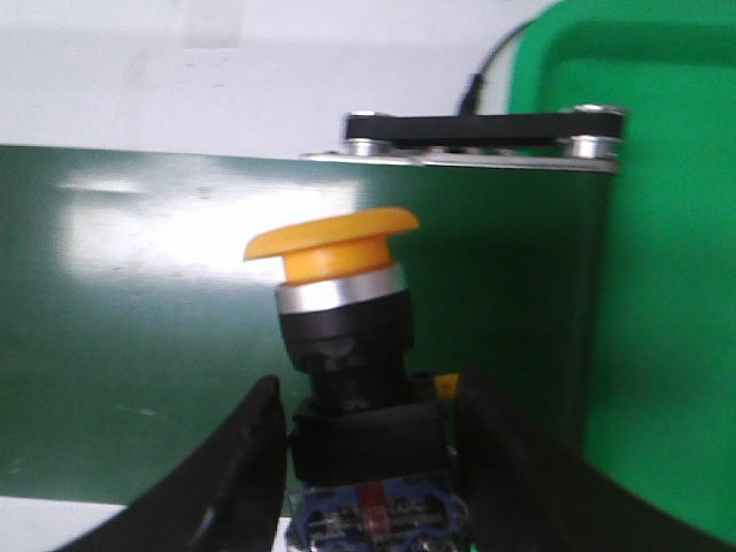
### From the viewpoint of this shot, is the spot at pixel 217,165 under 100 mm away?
No

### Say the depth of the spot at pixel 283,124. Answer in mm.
305

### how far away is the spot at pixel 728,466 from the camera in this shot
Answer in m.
0.292

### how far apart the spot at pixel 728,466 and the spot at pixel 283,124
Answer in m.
0.292

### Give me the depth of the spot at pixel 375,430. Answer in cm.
10.8

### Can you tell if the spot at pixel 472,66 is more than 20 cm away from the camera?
Yes

